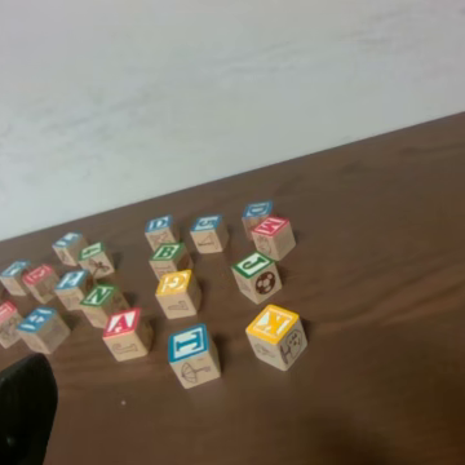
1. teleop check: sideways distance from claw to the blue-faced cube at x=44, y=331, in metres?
From here, 0.20 metres to the left.
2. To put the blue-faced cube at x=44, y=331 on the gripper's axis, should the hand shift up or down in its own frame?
Move down.
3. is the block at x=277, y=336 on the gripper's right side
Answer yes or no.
Yes.
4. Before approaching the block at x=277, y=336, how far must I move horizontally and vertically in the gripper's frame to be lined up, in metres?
It's 0.01 metres to the right and 0.12 metres down in the gripper's frame.
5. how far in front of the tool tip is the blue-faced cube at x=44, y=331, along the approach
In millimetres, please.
240 millimetres along the approach axis.
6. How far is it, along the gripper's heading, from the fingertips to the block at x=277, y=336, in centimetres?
About 16 centimetres, forward only.
